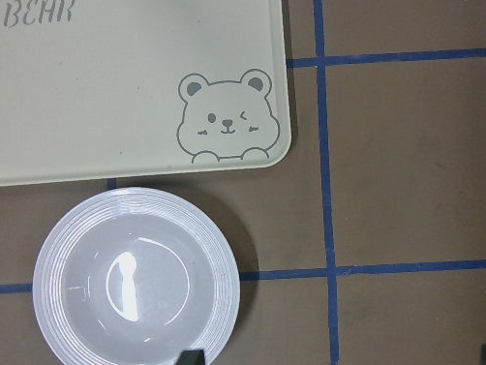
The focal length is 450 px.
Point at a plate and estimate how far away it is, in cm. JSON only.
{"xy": [137, 287], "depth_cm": 50.5}
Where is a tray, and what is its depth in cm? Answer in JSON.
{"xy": [140, 68], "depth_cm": 50.2}
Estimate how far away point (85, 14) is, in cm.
50.1
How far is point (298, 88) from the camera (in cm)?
50.5
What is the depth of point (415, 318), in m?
0.510
